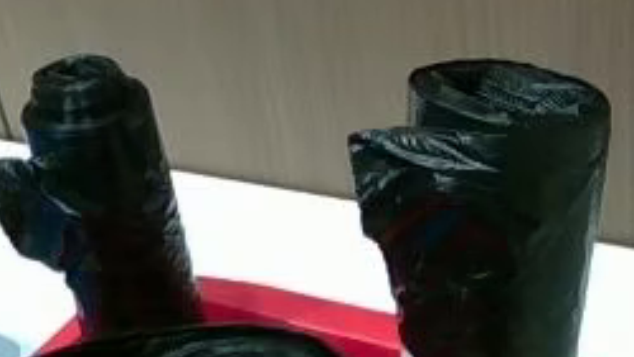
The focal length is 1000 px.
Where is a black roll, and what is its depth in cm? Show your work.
Position in the image: (84, 206)
Edge pixels: (2, 222), (172, 180)
Span in the image = √((172 − 2)² + (222 − 180)²) = 175 px
Physical span ≈ 5.2 cm
Depth = focal length × physical span / span in the image = 1000 × 5.2 / 175 = 29.7 cm
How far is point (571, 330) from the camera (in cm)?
22.7
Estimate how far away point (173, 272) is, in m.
0.299
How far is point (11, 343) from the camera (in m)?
0.460
